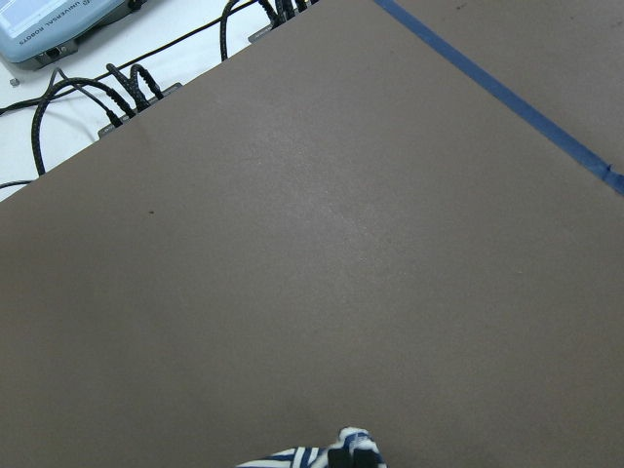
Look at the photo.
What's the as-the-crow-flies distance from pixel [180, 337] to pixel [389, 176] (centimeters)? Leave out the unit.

14.7

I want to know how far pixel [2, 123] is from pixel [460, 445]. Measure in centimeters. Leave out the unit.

54.6

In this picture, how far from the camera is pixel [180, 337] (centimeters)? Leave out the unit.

24.0

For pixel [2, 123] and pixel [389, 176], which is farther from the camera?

pixel [2, 123]

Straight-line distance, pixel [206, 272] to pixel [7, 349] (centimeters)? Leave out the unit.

12.0

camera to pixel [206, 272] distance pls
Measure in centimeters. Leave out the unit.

25.5

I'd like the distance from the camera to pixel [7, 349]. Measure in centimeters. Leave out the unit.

25.2

